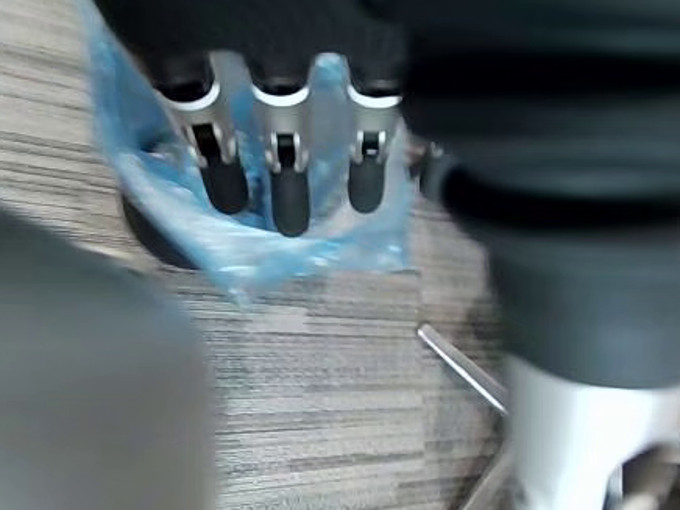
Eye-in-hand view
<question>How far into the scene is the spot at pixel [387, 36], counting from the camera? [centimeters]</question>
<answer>7.8 cm</answer>
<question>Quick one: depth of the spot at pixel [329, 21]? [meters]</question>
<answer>0.076 m</answer>
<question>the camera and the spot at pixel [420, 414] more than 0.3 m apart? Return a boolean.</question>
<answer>true</answer>
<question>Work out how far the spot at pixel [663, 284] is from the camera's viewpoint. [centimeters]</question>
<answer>8.2 cm</answer>
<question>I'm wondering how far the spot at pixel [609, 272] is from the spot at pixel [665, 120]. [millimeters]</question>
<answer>27 mm</answer>
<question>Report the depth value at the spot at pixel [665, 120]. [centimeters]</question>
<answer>6.5 cm</answer>
